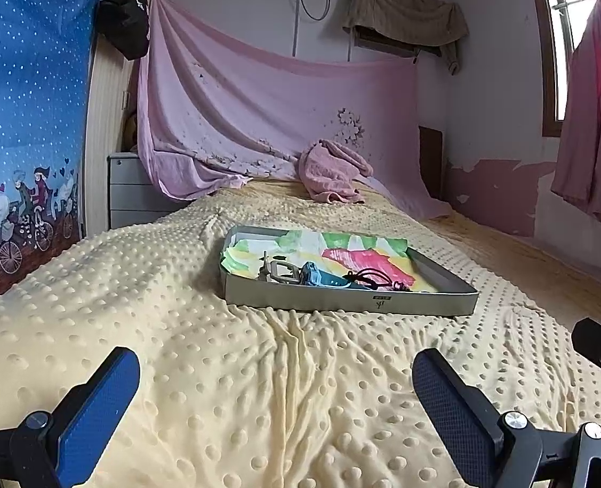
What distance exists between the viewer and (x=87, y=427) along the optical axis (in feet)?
0.205

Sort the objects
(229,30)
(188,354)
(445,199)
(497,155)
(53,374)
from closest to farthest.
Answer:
1. (53,374)
2. (188,354)
3. (497,155)
4. (229,30)
5. (445,199)

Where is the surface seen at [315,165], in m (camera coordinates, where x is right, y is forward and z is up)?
(0.071, 1.478, 0.358)

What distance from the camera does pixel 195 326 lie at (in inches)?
11.09

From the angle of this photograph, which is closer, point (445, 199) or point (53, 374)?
point (53, 374)

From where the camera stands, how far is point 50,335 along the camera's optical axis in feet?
0.456

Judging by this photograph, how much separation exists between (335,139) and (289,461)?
6.019ft

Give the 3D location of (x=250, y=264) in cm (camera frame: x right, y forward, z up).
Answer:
(-7.4, 48.1, -3.0)

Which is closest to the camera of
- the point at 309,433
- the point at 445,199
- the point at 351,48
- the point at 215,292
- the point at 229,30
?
the point at 309,433

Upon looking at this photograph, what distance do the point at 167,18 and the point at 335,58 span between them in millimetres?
1061

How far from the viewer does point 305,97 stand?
5.863ft

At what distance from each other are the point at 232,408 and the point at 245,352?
0.066 m

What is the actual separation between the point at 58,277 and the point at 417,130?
2.058m

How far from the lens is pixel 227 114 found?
1.599 m

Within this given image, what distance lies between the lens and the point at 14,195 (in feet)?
2.051

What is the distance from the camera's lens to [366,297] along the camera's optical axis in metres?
0.374

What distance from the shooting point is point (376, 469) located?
0.169m

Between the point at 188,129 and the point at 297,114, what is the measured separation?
0.630 m

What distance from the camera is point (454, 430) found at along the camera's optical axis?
0.246 ft

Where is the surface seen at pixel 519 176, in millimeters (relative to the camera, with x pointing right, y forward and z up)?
(1067, 1311, 334)

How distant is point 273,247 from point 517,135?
1460mm

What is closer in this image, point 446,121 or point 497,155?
point 497,155

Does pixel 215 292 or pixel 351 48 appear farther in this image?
pixel 351 48
